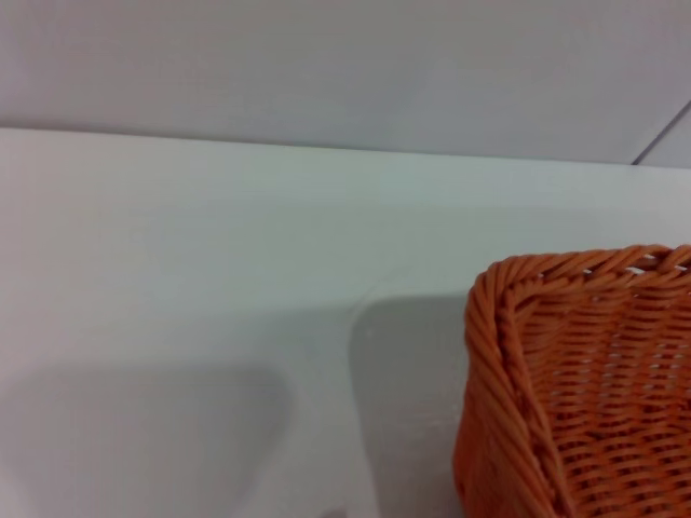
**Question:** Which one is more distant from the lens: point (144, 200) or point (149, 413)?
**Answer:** point (144, 200)

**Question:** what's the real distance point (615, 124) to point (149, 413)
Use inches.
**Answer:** 12.3 inches

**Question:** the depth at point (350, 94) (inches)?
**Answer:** 13.2 inches

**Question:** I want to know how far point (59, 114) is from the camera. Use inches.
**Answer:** 12.8 inches

